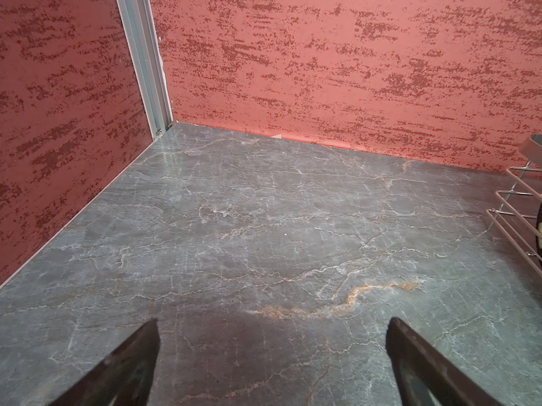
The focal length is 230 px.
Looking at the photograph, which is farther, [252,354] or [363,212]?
[363,212]

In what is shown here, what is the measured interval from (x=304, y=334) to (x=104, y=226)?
22.9 cm

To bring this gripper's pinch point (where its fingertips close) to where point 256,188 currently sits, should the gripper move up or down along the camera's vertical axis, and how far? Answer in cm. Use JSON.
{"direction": "up", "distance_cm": 6.9}

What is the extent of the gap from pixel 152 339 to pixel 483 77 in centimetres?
50.0

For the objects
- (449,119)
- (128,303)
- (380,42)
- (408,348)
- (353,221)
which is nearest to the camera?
(408,348)

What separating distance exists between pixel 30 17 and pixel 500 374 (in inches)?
20.76

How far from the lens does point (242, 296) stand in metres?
0.205

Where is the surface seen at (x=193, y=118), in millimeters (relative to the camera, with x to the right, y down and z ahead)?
(-158, -161, 465)

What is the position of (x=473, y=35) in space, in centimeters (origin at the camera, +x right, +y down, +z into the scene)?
(28.2, -21.8, 31.4)

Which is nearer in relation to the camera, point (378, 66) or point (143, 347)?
point (143, 347)

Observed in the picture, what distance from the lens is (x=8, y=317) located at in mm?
181

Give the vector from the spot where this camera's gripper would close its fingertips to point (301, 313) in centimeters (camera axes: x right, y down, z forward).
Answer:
(2.6, 3.9, 10.4)

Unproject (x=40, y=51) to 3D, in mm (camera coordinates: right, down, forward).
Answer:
(-249, -154, 248)

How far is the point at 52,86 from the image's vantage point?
0.265 metres

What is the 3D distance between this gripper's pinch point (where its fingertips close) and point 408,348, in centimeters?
5.0

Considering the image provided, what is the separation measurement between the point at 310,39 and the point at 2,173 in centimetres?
40.7

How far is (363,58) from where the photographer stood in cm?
35.3

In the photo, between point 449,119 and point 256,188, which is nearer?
point 256,188

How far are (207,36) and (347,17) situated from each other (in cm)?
21.8

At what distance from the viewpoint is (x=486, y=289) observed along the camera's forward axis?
233mm

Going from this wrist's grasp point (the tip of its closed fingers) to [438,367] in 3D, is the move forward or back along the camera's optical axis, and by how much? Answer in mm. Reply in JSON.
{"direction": "back", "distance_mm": 27}

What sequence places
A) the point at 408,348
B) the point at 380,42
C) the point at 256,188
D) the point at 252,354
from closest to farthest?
the point at 408,348, the point at 252,354, the point at 256,188, the point at 380,42

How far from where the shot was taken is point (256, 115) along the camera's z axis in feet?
1.443

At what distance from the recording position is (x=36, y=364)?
0.162 meters

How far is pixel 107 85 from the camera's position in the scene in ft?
1.117

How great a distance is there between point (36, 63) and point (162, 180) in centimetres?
16.6

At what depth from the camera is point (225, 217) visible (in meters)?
0.270
